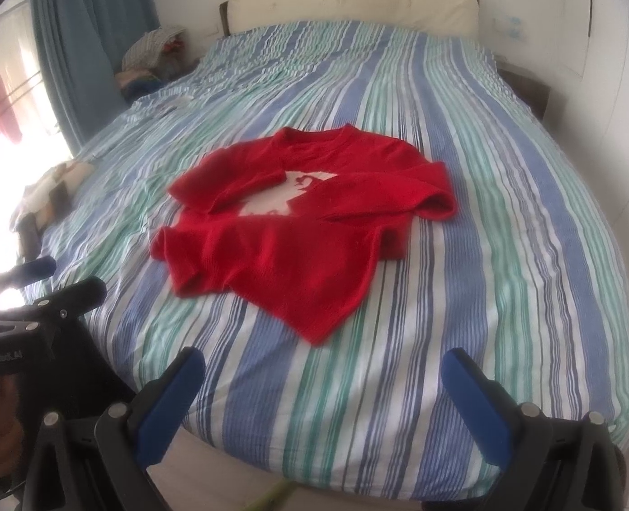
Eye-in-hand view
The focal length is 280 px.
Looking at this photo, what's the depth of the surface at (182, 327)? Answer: 29.4 cm.
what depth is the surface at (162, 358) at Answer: 27.2 cm.
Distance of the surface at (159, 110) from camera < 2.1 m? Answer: Yep.
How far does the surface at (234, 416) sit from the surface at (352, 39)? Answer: 158.6 cm.
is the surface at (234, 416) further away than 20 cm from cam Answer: Yep.
